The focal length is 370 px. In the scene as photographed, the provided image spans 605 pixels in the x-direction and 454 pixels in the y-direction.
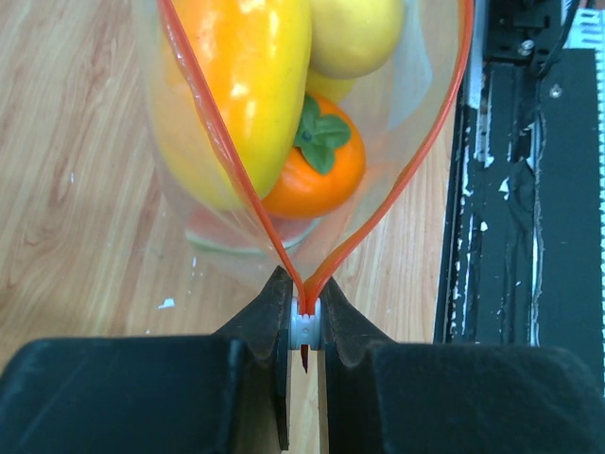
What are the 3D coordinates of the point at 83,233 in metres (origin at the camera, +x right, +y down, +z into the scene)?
(-0.207, 0.003, 0.337)

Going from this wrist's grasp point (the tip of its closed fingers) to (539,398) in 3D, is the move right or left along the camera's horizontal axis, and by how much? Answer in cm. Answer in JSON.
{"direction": "right", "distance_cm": 2.1}

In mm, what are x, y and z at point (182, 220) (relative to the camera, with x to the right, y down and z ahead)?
(-113, -9, 331)

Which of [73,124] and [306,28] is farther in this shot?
[73,124]

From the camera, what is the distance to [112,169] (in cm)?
35.2

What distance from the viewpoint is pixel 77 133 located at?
36.4cm

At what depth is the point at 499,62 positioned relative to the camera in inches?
14.03

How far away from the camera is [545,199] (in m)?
0.318

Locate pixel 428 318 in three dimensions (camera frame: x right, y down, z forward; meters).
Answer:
(0.099, 0.072, 0.302)

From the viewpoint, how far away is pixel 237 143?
14.2 centimetres

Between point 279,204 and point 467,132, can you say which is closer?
point 279,204

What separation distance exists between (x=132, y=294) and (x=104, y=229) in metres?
0.068

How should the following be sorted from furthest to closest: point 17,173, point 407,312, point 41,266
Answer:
point 17,173, point 41,266, point 407,312

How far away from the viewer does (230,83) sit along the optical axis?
139mm

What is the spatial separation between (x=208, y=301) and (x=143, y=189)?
0.408 feet

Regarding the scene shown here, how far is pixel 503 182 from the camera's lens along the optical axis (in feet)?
1.070

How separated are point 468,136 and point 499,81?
67 mm

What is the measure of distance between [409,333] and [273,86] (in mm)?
231

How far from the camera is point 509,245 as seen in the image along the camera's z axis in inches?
12.28

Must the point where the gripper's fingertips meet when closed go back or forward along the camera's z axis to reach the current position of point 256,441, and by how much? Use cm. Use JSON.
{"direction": "back", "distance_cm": 10.3}

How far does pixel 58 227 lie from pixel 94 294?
0.249 ft

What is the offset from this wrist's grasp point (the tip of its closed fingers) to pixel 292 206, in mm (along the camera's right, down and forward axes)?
(-7, -30, 39)

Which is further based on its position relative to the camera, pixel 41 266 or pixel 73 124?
pixel 73 124

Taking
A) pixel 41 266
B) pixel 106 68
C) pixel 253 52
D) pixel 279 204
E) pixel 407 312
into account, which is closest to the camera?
pixel 253 52

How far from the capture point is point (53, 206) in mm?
346

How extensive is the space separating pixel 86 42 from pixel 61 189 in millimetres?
168

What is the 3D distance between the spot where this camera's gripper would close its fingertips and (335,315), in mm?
56
